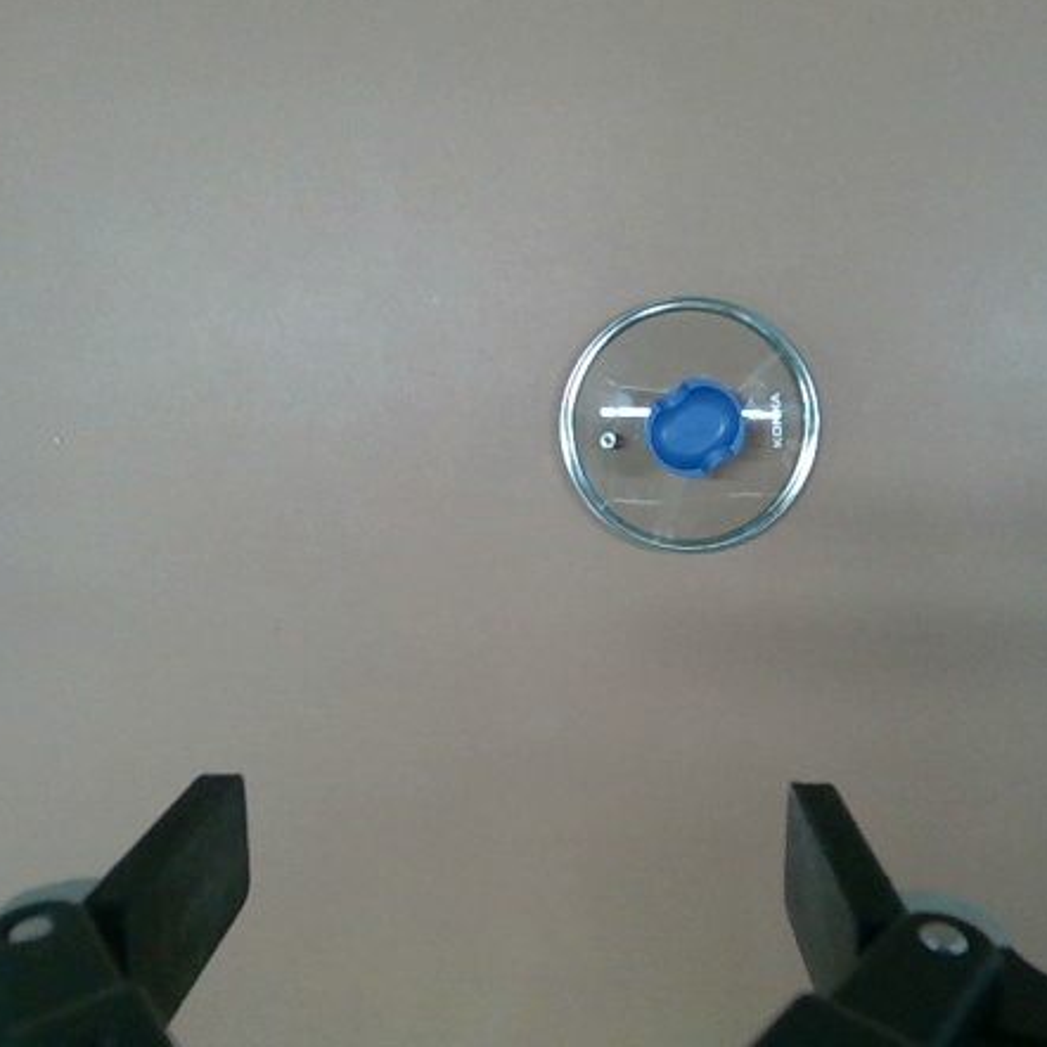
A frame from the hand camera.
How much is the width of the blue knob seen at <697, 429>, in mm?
63 millimeters
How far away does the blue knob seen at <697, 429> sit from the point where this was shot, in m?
0.575 meters
